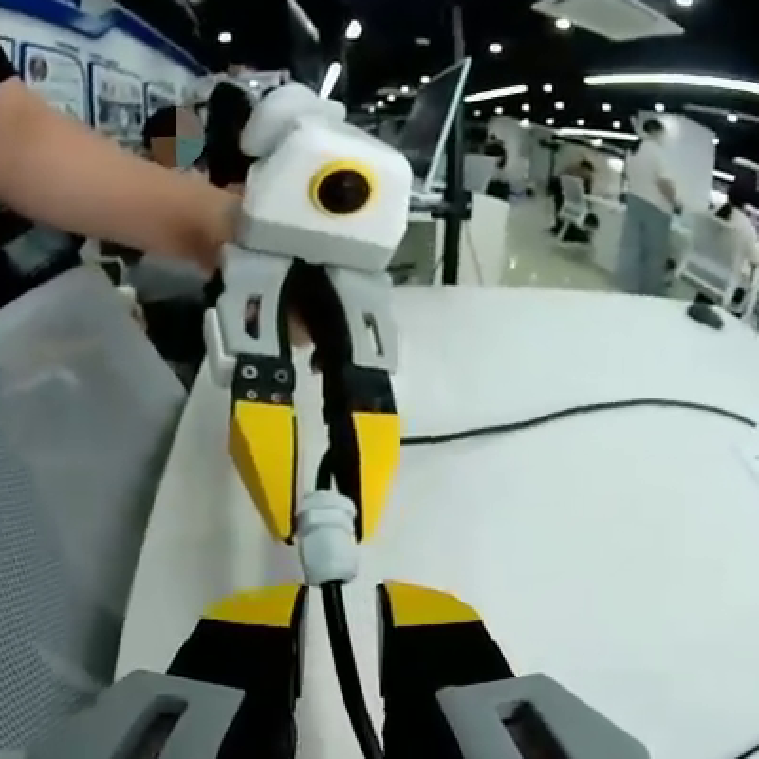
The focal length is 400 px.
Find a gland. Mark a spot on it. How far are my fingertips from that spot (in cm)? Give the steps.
Where the fingertips would meet: at (336, 573), depth ≈ 12.5 cm
Gland: at (325, 536), depth ≈ 12.1 cm
Ahead = object depth - fingertip depth = 12.1 - 12.5 = -0.4 cm
Right of the fingertips ≈ -0.4 cm
Down from the fingertips ≈ -1.6 cm
Distance = √(ahead² + right² + down²) = √((-0.4)² + (-0.4)² + (-1.6)²) = 1.7 cm
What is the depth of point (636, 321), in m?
0.536
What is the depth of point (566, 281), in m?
3.069
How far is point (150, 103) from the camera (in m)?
2.562
